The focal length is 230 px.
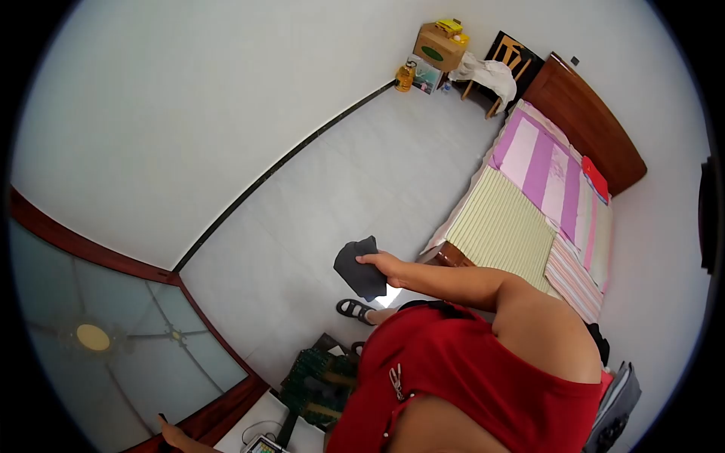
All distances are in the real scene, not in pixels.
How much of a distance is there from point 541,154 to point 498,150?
56.3 cm

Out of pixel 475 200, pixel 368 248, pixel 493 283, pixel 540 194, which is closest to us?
pixel 493 283

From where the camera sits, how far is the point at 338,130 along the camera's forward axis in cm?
181.4

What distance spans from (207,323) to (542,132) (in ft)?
10.746

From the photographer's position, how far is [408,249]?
1501 millimetres

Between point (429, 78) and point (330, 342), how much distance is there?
2.433 metres

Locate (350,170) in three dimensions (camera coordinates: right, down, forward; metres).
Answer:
(-0.089, -0.312, 1.638)

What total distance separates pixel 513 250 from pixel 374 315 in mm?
959

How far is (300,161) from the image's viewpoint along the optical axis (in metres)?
1.667

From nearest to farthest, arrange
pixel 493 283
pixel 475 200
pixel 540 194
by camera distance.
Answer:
pixel 493 283 < pixel 475 200 < pixel 540 194

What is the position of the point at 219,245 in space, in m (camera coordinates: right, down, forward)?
(-0.987, 0.214, 1.370)

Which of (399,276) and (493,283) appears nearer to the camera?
(493,283)

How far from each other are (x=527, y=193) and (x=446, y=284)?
58.67 inches

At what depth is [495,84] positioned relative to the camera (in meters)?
1.733

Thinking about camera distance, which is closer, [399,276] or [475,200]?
[399,276]

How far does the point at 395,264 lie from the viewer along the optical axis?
47.9cm

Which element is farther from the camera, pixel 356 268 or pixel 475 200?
pixel 475 200

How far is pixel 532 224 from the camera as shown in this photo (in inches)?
52.72

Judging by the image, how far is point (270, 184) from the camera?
1569mm

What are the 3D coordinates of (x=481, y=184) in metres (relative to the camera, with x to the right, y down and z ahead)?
(0.779, -0.196, 1.385)

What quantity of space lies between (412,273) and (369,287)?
117 mm

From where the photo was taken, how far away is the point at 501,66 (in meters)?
1.691

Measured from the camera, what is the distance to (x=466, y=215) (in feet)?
4.210
